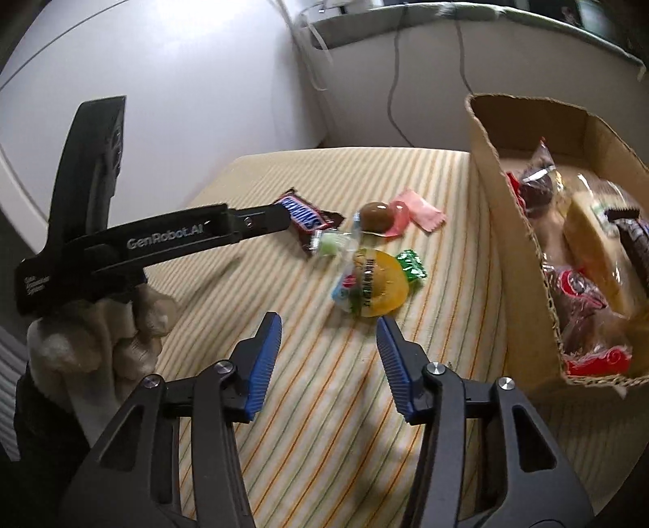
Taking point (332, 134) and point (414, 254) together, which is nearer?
point (414, 254)

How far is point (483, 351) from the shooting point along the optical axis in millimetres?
111

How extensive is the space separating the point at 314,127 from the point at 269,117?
158 mm

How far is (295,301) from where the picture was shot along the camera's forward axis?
6.81 inches

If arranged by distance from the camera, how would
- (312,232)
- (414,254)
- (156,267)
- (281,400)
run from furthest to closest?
(156,267), (312,232), (414,254), (281,400)

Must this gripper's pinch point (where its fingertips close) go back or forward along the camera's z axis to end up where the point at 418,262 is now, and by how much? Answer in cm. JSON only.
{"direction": "forward", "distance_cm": 2.7}

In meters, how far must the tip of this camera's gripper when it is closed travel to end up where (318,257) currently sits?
0.073

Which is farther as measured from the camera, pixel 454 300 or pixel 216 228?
pixel 454 300

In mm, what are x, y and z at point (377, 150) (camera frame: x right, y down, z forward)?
(58, -120, 264)

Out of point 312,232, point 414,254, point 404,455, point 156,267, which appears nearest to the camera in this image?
point 404,455

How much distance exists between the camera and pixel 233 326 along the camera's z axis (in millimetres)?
173

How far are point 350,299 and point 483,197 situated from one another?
0.144 metres

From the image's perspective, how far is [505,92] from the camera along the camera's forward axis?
1.060ft

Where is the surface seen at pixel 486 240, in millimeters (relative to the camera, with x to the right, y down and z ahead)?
(115, -11, 153)

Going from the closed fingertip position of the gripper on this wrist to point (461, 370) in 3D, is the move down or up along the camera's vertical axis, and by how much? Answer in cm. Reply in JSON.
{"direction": "down", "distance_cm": 2.5}

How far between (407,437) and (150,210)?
0.407 metres

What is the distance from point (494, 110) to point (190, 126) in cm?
42.6

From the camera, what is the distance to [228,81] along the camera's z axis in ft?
1.160

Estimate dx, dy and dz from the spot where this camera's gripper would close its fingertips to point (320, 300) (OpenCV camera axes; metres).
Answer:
(-0.005, -0.007, 0.039)

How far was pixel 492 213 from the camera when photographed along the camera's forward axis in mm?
157

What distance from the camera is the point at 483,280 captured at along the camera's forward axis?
0.448 feet

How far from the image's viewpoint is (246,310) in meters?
0.180

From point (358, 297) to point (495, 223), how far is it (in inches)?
4.53

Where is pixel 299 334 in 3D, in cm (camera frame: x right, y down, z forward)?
(-1.8, 5.0, 15.5)

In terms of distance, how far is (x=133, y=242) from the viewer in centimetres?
8.2

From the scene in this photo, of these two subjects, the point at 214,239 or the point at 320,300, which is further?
the point at 320,300

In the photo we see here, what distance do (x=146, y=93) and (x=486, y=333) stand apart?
18.76 inches
